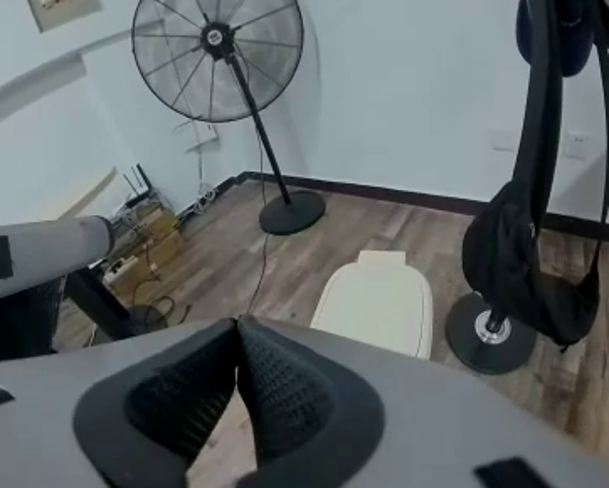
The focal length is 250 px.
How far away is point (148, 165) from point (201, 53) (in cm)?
104.1

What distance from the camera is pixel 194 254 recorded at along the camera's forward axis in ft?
5.080

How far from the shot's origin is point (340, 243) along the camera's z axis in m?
1.299

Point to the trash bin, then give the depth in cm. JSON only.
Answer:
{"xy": [374, 307], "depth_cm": 52.9}

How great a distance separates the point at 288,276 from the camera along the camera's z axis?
121.8cm

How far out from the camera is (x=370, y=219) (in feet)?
4.477

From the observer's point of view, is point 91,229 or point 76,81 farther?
point 76,81

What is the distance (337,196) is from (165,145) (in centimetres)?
132.0

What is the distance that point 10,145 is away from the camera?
2.882 feet

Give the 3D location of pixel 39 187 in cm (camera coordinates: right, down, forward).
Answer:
(-176.1, -30.4, 111.1)

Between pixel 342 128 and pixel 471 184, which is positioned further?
pixel 342 128

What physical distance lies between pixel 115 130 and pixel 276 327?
196.4 cm

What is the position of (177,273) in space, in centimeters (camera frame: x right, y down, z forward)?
(-75.6, 20.3, 144.2)

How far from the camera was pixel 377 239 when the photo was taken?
1.247m

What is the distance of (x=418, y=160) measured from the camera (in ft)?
3.858

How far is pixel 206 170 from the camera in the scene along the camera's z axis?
6.431ft

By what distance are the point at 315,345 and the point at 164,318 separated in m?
1.340

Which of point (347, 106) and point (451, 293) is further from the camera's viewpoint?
point (347, 106)
